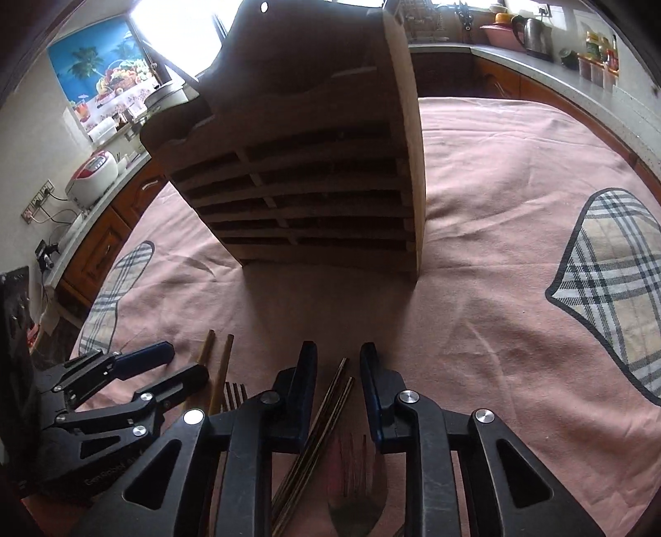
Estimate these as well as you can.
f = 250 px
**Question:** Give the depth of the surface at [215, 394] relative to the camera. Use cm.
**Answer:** Roughly 13.1 cm from the viewpoint.

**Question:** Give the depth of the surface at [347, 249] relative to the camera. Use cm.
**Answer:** Roughly 14.2 cm from the viewpoint.

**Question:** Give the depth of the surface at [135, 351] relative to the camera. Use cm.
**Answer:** Roughly 13.4 cm from the viewpoint.

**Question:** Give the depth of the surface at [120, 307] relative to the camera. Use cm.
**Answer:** Roughly 22.1 cm from the viewpoint.

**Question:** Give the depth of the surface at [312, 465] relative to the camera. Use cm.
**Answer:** Roughly 10.0 cm from the viewpoint.

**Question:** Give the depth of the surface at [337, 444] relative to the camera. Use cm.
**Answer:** Roughly 10.4 cm from the viewpoint.

